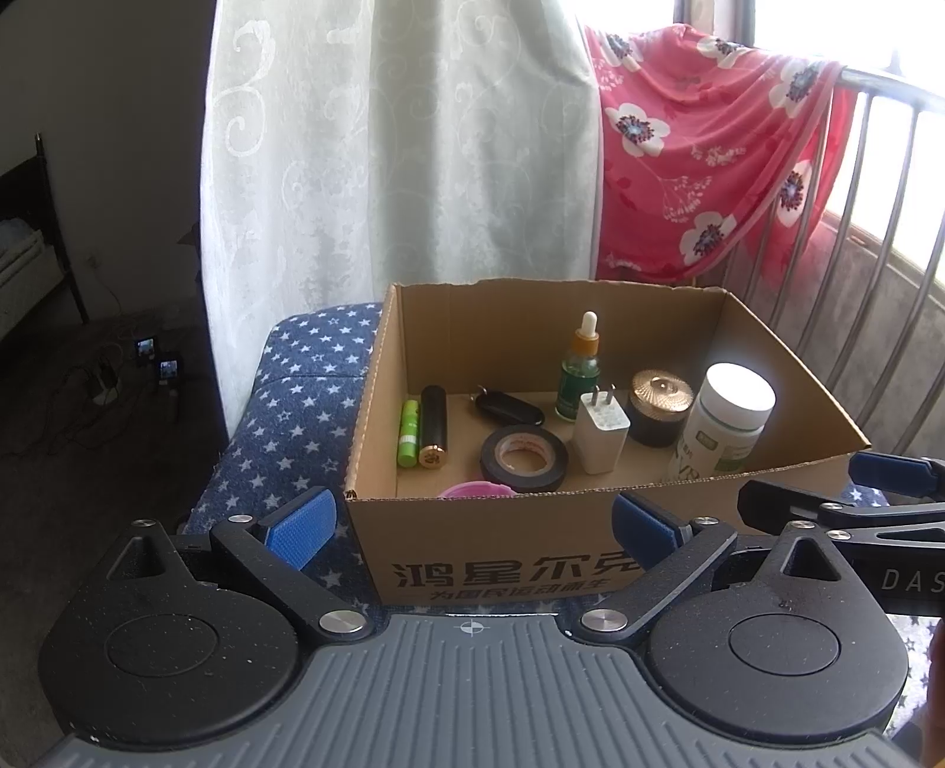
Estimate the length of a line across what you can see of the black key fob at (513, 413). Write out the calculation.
Real size ≈ 6.4 cm
Edge pixels: (474, 396), (541, 425)
Apparent size = √((541 - 474)² + (425 - 396)²) = 73 px
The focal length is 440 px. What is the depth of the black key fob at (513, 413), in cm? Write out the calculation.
Distance = focal length · real size / apparent size = 440 · 6.4 / 73 = 38.6 cm
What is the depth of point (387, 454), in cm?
27.8
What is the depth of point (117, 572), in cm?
6.1
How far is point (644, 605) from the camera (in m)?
0.063
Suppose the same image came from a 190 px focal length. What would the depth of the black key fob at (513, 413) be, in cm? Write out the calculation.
Distance = focal length · real size / apparent size = 190 · 6.4 / 73 = 16.7 cm
